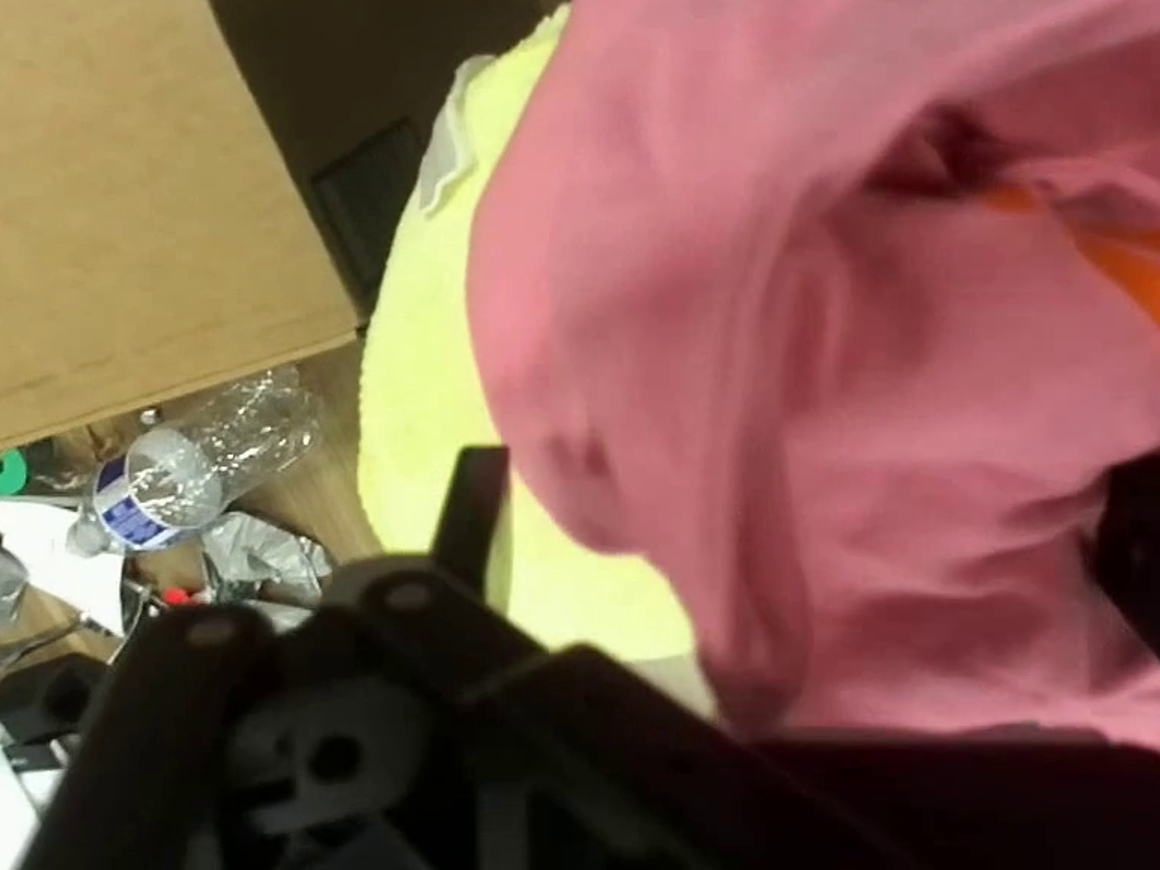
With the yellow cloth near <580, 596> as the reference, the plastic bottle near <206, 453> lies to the left in the picture.
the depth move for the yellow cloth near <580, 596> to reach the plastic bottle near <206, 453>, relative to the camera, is farther
